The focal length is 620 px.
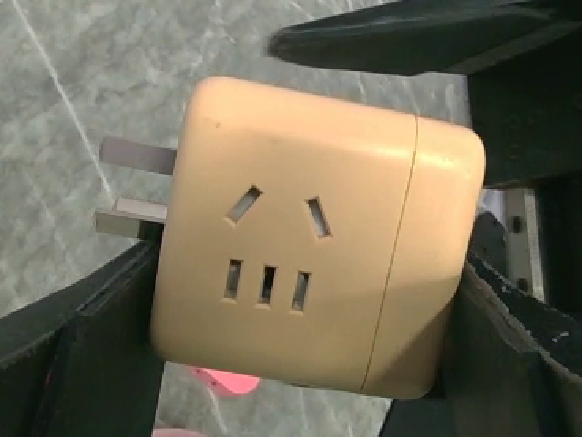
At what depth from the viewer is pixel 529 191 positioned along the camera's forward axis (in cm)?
19.4

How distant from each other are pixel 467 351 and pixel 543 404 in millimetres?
40

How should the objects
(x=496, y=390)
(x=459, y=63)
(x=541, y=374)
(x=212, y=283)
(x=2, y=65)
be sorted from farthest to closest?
(x=2, y=65), (x=459, y=63), (x=212, y=283), (x=496, y=390), (x=541, y=374)

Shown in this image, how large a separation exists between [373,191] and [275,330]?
3.1 centimetres

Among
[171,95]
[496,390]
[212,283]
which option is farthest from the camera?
[171,95]

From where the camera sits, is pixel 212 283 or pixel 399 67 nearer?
pixel 212 283

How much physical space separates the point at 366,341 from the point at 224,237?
33 millimetres

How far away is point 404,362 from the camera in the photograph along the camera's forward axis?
0.116 metres

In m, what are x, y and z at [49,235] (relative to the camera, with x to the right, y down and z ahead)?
(-0.135, 0.009, 0.358)

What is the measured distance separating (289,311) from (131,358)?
0.098 feet

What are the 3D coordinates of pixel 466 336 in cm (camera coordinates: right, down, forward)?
(3.2, 2.2, 11.3)

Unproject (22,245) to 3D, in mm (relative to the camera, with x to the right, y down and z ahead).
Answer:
(-146, 14, 347)

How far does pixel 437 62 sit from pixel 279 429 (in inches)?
11.63

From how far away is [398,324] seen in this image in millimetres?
115

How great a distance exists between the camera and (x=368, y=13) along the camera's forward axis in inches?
6.03

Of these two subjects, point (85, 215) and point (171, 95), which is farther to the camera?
point (171, 95)

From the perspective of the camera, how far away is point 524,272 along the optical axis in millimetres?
194

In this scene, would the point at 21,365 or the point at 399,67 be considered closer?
the point at 21,365

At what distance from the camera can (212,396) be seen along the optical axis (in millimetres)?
385

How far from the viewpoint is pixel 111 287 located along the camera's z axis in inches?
4.31

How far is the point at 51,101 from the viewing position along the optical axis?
384 millimetres

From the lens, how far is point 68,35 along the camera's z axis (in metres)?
0.407
